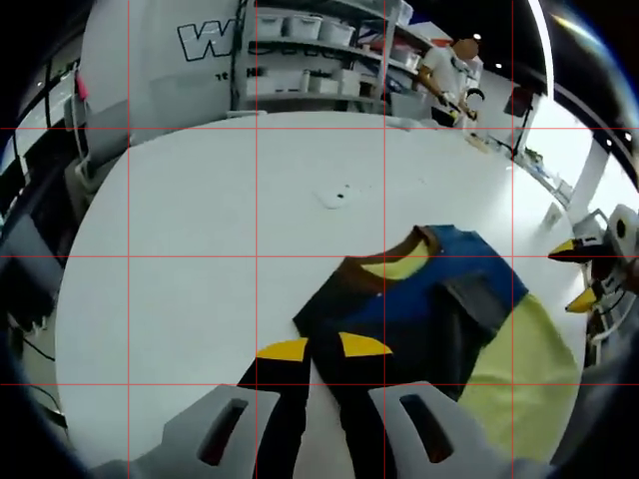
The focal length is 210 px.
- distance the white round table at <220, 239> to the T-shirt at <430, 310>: 23.9 cm.
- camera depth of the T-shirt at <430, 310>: 18.1 cm.
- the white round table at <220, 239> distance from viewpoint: 22.5 cm.
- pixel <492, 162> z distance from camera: 79.7 cm.
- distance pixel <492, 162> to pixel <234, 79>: 238.9 cm.
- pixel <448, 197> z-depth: 37.3 cm.
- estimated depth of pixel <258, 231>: 24.2 cm.
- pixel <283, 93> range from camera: 154.7 cm.
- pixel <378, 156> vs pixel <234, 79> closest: Pixel <378, 156>.
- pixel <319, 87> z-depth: 176.1 cm.
